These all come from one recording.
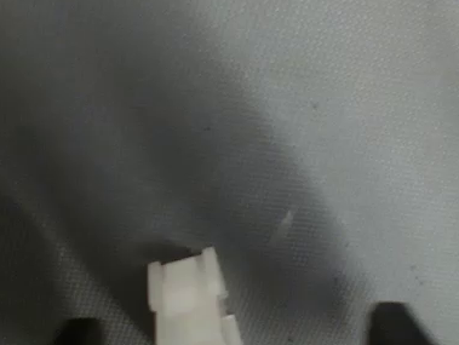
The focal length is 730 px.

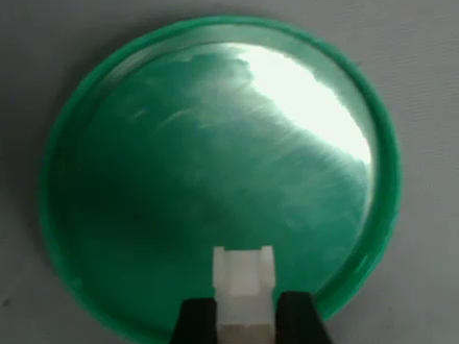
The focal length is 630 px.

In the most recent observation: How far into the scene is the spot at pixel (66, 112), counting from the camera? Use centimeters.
It's roughly 15.1 cm from the lens.
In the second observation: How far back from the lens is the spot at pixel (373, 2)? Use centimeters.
Maybe 15.3 cm.
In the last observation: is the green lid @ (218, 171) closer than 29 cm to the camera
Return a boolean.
true
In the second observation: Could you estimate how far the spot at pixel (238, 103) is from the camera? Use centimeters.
Depth: 15.6 cm.
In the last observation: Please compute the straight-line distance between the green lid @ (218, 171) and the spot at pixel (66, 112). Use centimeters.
I get 4.0 cm.
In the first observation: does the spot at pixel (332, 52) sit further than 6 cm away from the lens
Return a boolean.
true
